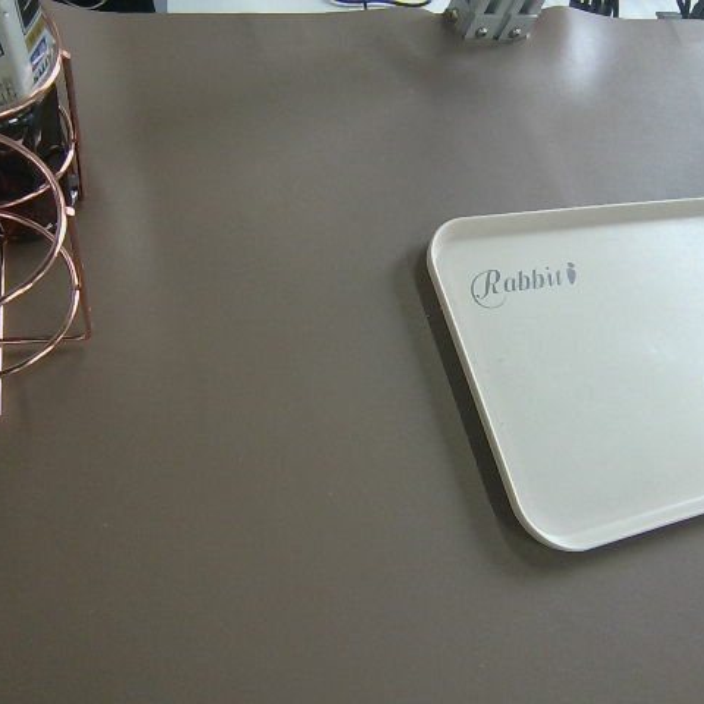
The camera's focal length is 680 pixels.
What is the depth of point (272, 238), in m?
0.425
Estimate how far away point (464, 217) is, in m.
0.474
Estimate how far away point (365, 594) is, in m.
0.353
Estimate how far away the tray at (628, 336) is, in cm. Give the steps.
True span ≈ 22.4 cm
Edges: (595, 207), (690, 515)
Apparent span = √((690 - 595)² + (515 - 207)²) = 322 px
Depth = focal length · true span / apparent span = 680 · 22.4 / 322 = 47.3 cm
